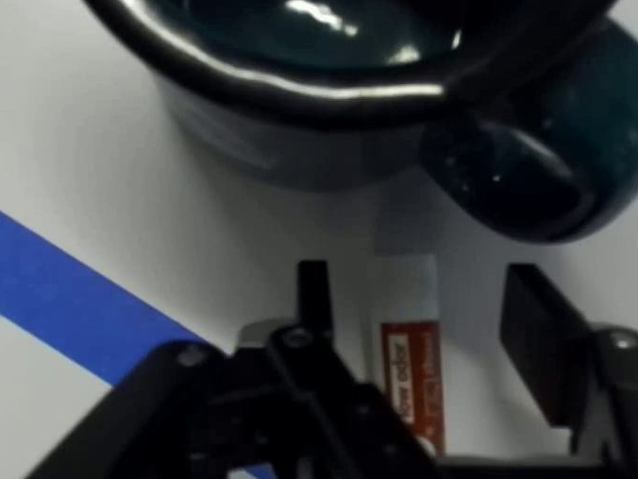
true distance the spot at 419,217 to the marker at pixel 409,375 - 4.4 centimeters
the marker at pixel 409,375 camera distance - 19.1 centimeters
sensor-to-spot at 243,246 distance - 19.5 centimeters
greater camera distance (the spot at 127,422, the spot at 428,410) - the spot at 428,410
